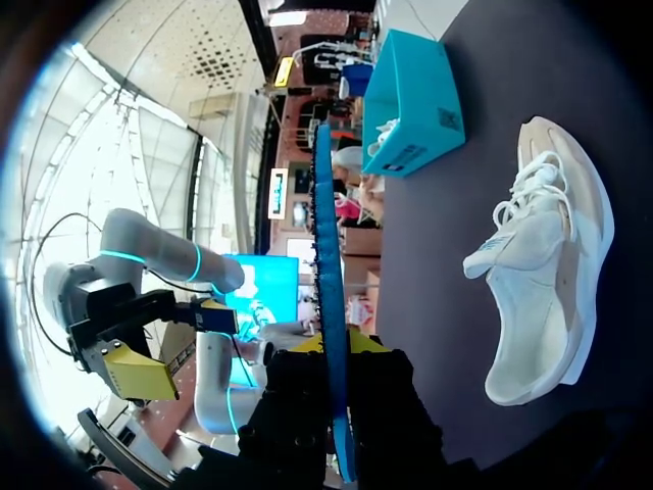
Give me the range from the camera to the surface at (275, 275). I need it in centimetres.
151.9 cm.
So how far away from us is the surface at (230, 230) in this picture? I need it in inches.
224.3 in.
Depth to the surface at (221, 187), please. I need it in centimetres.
536.6 cm.
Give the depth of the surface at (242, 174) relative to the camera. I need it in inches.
214.8 in.
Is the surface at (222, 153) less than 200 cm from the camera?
No.
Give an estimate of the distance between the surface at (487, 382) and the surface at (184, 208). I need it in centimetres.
627.0 cm.
